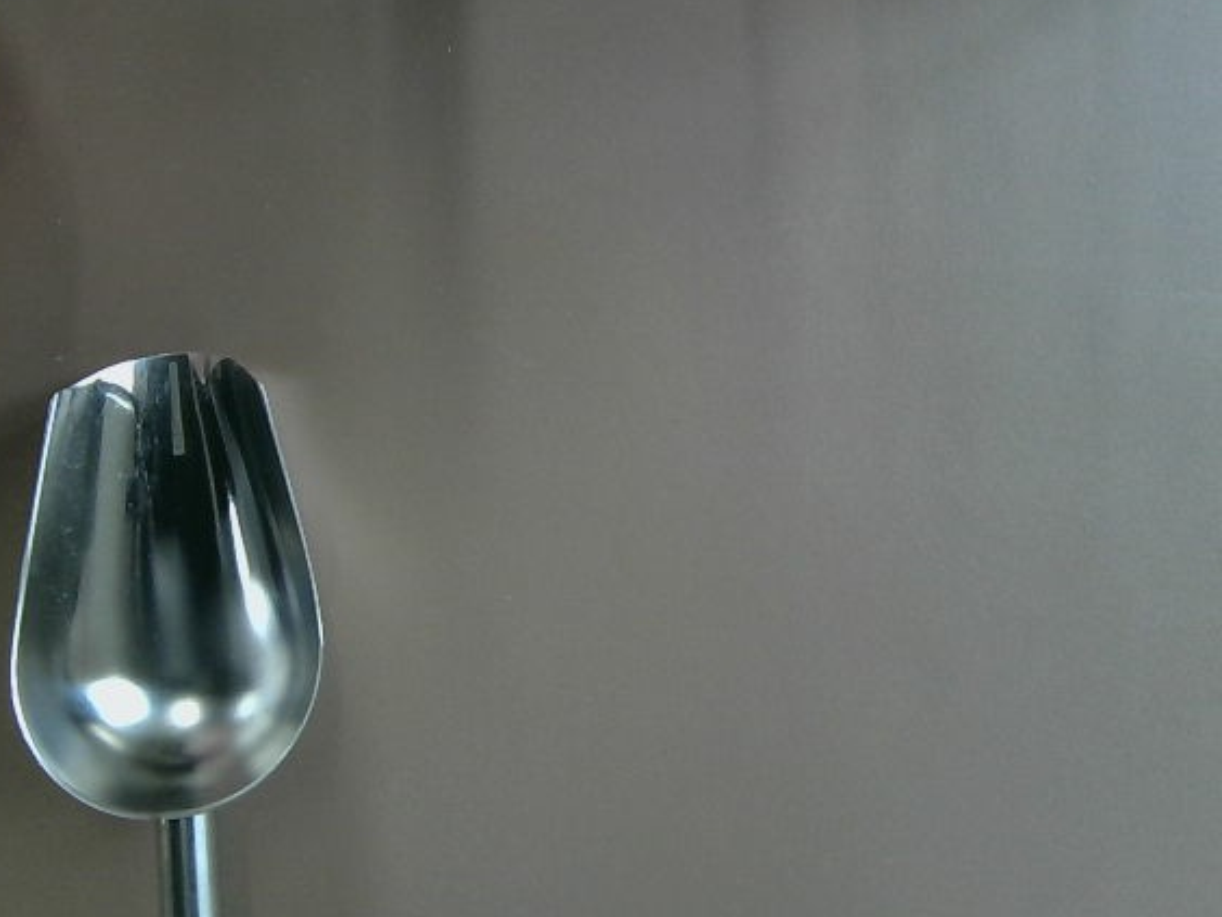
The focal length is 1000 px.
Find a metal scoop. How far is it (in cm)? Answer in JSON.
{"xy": [170, 623], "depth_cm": 33.7}
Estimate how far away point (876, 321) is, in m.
0.373
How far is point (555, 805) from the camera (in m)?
0.374
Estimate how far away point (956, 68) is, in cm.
37.1
